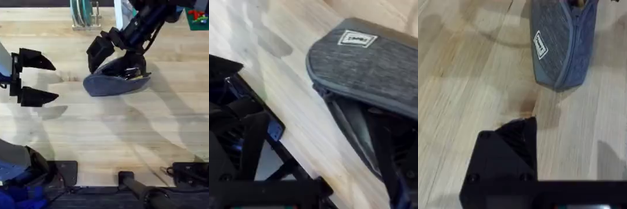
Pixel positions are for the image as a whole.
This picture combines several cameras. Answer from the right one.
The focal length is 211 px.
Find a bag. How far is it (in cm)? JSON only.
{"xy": [558, 43], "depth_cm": 27.0}
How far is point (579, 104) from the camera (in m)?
0.317
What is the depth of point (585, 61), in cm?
30.2
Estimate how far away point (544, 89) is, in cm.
32.1
